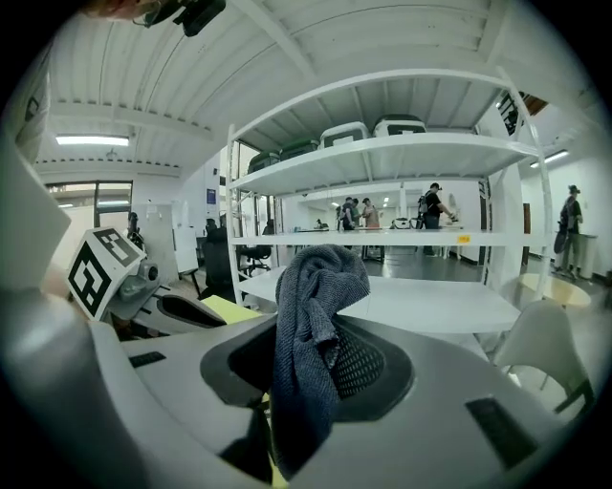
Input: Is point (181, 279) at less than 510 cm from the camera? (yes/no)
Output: Yes
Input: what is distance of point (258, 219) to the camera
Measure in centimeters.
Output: 595.1
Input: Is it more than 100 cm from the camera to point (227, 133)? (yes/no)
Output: Yes
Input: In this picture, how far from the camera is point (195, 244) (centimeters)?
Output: 308.3
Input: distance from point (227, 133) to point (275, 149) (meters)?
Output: 1.432
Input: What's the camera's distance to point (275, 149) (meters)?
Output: 1.265
